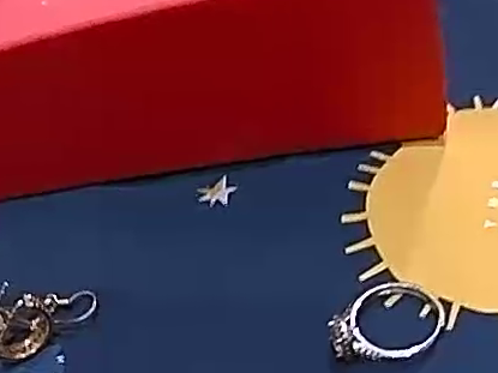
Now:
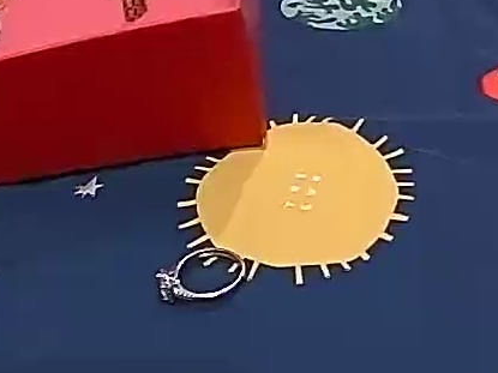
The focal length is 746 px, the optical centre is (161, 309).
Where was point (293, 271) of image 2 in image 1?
out of view
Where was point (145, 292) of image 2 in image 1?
[313, 343]
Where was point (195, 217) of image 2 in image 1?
[366, 238]
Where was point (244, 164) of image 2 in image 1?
[422, 165]
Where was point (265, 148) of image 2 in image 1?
[446, 142]
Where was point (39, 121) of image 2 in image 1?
[151, 105]
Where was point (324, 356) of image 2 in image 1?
out of view
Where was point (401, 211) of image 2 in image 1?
out of view
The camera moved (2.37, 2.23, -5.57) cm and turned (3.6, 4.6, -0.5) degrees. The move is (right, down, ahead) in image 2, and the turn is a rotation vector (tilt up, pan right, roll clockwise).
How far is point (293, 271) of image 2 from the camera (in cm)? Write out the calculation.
In image 1: out of view, so can't triangulate
Depth ≈ 20.4 cm
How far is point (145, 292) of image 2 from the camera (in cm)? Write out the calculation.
In image 1: (313, 343)
Lens distortion: small
Without the rotation = (313, 343) rotated by (-3.6, -4.6, 0.5) degrees = (252, 390)
Shift in x = 252 - 145 = 107 px
Pixels from centre = 252 - 161 = 91 px
Depth = (focal length × move right - pixels from centre × move ahead) / shift = (746 × 2.37 - 91 × (-5.57)) / 107 = (1768.02 - (-506.87)) / 107 = 2274.89 / 107 = 21.3 cm
